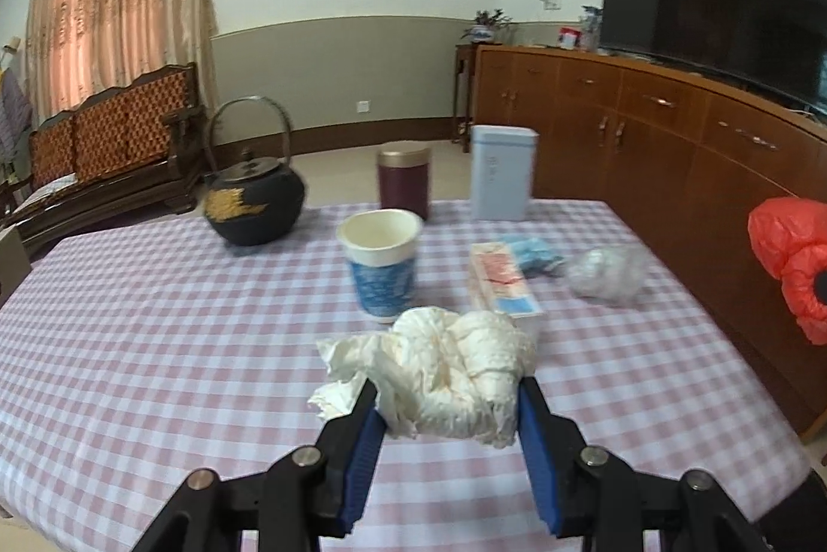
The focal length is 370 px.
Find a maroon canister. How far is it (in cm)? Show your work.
Location: (404, 181)
Edges: (377, 180), (430, 181)
Size in the image = √((430 - 377)² + (181 - 180)²) = 53 px
Physical size ≈ 6.8 cm
Distance from the camera = focal length × physical size / size in the image = 370 × 6.8 / 53 = 47.5 cm
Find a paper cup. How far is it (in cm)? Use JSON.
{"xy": [379, 262], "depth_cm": 27.7}
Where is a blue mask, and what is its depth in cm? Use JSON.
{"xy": [533, 252], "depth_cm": 38.2}
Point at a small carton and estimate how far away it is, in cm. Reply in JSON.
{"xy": [503, 280], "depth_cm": 29.8}
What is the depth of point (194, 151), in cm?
170.4
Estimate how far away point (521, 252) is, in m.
0.382
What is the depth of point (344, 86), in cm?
215.0
